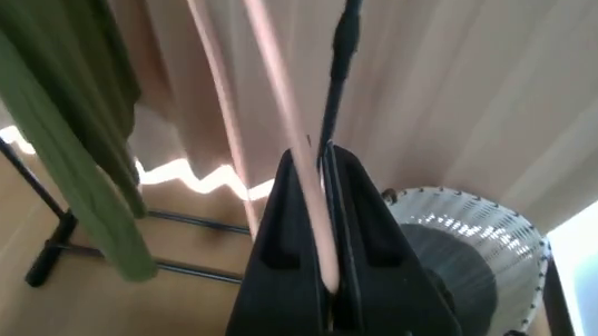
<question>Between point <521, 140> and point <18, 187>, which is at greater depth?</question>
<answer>point <18, 187></answer>
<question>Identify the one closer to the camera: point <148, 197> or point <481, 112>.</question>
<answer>point <481, 112></answer>
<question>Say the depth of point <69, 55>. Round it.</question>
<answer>22 inches</answer>
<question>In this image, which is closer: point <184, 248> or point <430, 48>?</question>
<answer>point <430, 48></answer>
